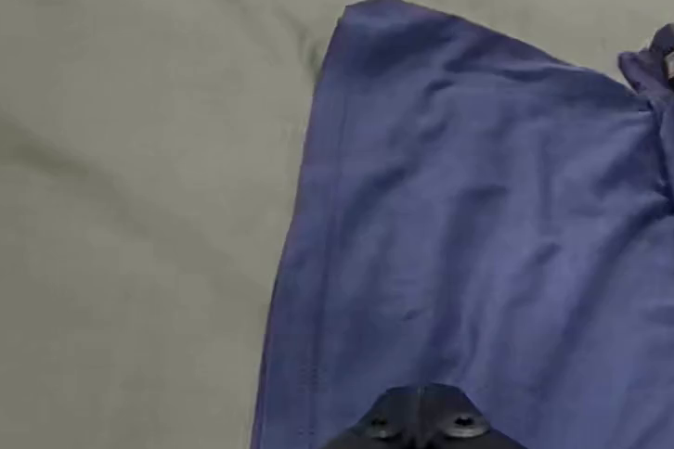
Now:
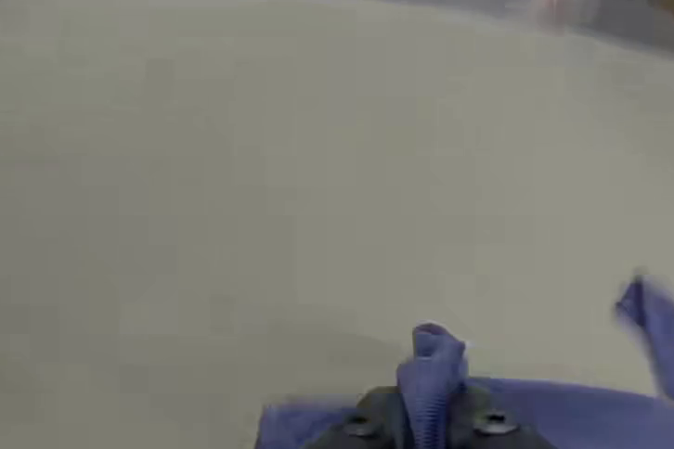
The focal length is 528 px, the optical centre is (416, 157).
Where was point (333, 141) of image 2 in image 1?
out of view
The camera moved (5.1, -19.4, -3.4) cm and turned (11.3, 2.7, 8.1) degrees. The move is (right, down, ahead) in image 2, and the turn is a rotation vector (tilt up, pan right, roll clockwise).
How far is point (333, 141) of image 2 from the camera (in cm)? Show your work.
In image 1: out of view, so can't triangulate
Depth ≈ 65.8 cm
